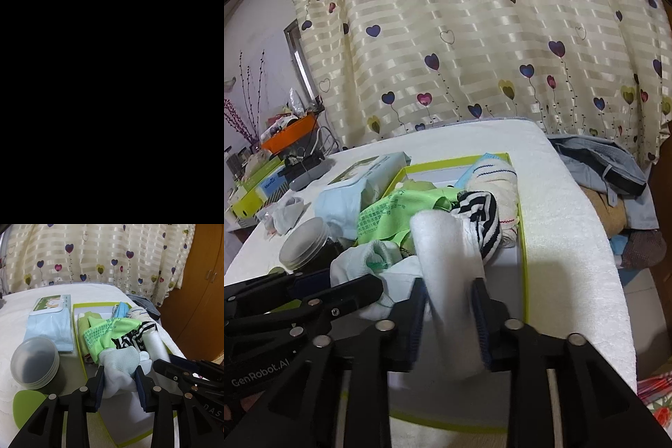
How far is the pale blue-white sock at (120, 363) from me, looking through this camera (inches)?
Estimated at 4.2 inches.
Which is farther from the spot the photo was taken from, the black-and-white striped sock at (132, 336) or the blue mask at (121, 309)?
That would be the blue mask.
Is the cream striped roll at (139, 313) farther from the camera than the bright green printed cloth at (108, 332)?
yes
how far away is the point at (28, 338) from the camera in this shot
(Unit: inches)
Around 4.4 inches.
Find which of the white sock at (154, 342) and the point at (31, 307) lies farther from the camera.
The more distant is the point at (31, 307).
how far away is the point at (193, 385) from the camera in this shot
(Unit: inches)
2.7 inches from the camera.
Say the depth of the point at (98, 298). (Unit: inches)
It's about 14.2 inches away.
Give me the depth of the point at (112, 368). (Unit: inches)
It's roughly 4.0 inches from the lens.
